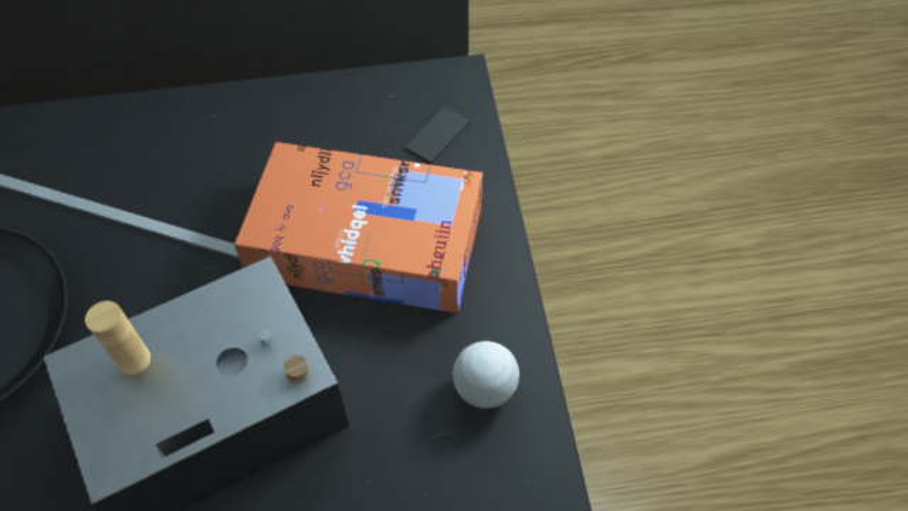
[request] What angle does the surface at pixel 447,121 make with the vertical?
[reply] 90°.
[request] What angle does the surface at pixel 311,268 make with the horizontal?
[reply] 90°.
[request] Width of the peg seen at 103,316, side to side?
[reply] 22 mm.
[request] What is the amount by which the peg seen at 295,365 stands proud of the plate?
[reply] 11 mm.
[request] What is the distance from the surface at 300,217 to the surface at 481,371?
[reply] 198 mm.
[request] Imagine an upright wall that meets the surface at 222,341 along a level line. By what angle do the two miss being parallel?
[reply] 89°.
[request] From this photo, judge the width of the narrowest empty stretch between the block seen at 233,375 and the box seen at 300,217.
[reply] 20 mm.
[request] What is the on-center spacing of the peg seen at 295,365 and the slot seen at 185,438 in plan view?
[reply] 84 mm.
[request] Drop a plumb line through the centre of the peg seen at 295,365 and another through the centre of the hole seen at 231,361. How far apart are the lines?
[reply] 47 mm.
